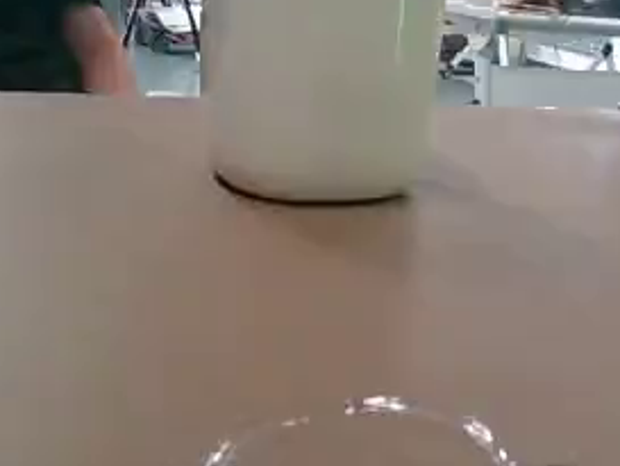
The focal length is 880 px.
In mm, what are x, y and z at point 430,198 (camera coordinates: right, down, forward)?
(73, -20, 523)

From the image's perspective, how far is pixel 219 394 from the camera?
0.941ft

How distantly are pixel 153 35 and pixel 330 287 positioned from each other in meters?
5.700

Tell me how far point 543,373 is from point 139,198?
25.6 centimetres

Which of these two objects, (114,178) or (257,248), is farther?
(114,178)

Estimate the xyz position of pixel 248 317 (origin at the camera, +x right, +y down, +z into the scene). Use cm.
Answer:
(-2.3, 3.2, 34.6)

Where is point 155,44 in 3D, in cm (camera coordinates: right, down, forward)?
(-98.1, -122.3, 585.8)

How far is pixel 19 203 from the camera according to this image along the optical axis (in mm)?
463

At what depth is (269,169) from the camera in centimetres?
48.5

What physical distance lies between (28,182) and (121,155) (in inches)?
3.10

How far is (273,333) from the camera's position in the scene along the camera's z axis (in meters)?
0.333

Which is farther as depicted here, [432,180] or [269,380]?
[432,180]

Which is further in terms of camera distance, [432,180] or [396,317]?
[432,180]

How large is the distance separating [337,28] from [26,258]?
0.186 m

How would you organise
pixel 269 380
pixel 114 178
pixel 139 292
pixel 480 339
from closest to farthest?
pixel 269 380 → pixel 480 339 → pixel 139 292 → pixel 114 178

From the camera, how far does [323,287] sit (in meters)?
0.378

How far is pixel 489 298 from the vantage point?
0.377 meters

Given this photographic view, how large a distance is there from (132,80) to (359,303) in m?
1.138

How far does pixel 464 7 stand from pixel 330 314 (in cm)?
226.7

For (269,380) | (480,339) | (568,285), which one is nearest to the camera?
(269,380)

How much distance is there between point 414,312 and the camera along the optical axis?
35.9 centimetres

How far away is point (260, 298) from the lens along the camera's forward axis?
36.4 cm

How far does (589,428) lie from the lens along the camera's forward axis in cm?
27.6
